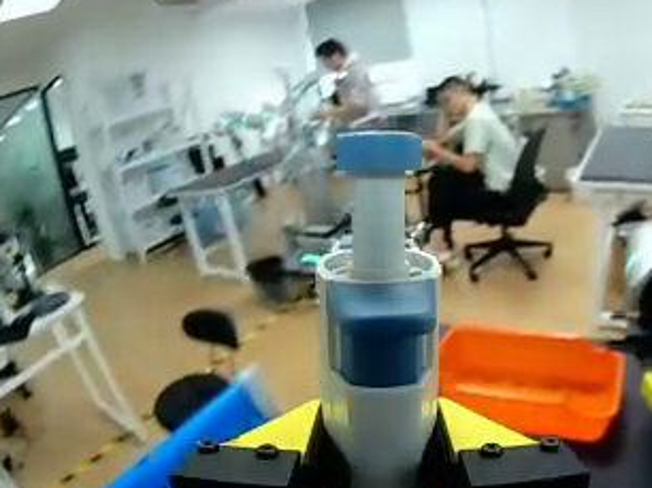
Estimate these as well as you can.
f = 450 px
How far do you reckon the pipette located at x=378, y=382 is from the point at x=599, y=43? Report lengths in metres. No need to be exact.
5.34
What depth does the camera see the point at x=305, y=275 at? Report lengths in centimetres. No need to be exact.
317
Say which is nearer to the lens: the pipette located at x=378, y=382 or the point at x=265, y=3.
pipette located at x=378, y=382
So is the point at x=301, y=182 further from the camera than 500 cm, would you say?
No.
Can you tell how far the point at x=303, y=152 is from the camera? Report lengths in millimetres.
3079
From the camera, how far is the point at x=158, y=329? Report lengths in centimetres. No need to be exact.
294
